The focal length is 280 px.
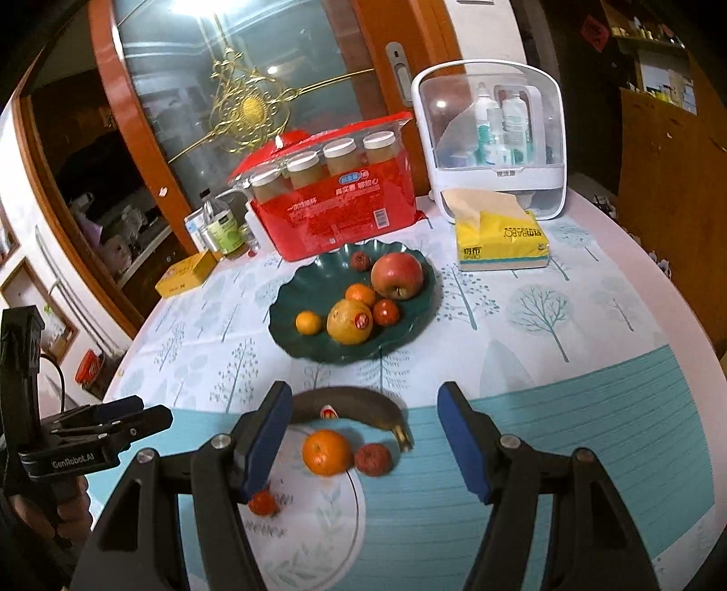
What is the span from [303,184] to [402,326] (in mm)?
290

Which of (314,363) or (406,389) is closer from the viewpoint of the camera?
(406,389)

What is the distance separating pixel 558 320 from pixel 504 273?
0.357 ft

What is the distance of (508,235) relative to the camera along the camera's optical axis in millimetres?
329

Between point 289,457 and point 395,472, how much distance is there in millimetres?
114

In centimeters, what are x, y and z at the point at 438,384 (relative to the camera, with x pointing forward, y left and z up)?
(27.5, -7.7, -7.5)

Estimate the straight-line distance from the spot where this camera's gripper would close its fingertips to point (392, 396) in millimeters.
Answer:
163

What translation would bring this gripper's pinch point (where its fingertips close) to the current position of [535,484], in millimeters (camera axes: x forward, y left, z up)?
(-76, -45, -10)

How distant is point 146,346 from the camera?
0.505 m

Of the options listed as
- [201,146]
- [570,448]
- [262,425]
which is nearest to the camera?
[262,425]

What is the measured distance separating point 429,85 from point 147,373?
0.740 metres

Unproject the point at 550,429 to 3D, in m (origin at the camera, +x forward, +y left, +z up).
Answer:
(0.201, -0.174, -0.109)

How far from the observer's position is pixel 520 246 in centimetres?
32.8

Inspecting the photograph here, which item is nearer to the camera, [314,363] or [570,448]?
[570,448]

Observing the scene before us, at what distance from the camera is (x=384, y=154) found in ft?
1.324

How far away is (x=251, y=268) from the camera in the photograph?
58.4 centimetres

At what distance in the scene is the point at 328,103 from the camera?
0.503 meters

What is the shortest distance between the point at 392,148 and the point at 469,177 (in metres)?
0.134

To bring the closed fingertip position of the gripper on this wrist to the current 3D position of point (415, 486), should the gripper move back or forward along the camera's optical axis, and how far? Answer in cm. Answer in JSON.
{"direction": "forward", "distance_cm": 7.9}

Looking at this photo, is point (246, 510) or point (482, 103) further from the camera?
point (482, 103)

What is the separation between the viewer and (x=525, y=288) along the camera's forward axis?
327 mm

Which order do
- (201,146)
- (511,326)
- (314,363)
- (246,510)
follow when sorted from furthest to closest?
(201,146) → (314,363) → (511,326) → (246,510)

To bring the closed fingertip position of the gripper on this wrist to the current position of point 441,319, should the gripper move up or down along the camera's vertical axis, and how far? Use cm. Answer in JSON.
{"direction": "up", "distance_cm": 2.8}

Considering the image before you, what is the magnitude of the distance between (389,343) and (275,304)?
0.193 metres

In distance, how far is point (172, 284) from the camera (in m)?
0.620

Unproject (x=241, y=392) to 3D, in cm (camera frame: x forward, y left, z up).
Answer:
(33.9, 16.5, -10.7)

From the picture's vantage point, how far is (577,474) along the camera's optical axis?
54mm
